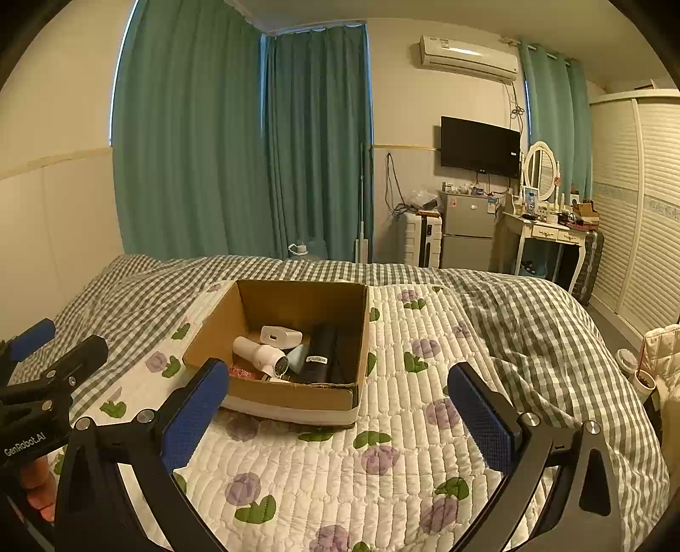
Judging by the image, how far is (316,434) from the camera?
11.84 inches

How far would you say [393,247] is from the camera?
2272 millimetres

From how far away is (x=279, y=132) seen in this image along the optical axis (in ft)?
6.651

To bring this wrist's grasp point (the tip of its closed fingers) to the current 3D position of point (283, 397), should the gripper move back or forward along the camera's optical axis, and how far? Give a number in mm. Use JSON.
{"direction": "forward", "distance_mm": 136}

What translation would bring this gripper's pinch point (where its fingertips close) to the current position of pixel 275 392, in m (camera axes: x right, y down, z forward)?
(-0.071, 0.080, 0.132)

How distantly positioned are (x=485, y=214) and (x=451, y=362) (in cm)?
170.5

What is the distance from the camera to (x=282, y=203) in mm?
2289

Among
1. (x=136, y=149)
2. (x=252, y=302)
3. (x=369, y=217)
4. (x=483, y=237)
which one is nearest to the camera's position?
(x=252, y=302)

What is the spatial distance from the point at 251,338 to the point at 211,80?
1669 mm

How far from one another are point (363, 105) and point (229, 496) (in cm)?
243.2

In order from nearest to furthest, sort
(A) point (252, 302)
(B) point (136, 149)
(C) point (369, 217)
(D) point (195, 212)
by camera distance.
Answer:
(A) point (252, 302)
(B) point (136, 149)
(D) point (195, 212)
(C) point (369, 217)

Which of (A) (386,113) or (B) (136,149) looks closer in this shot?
(B) (136,149)

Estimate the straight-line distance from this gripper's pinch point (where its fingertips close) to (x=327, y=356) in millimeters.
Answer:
230

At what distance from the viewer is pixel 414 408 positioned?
0.307 meters

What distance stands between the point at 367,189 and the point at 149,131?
5.674ft

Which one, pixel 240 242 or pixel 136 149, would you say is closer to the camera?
pixel 136 149

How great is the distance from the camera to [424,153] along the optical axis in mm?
1897

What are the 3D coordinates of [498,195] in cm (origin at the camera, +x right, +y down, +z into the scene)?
(135.5, -76.5, 185.3)

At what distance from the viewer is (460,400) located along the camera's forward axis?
9.0 cm

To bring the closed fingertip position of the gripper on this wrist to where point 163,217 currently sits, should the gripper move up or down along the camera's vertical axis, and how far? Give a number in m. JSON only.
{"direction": "up", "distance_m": 0.373}

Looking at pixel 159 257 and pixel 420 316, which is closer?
pixel 420 316

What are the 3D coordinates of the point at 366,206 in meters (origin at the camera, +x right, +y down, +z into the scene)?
(0.235, -0.681, 2.192)

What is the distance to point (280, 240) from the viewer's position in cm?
240.0

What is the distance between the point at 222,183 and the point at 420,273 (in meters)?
1.447

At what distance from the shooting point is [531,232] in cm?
152.9

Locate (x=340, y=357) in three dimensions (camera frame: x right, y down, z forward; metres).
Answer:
(0.001, 0.116, 0.408)

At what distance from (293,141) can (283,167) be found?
0.266m
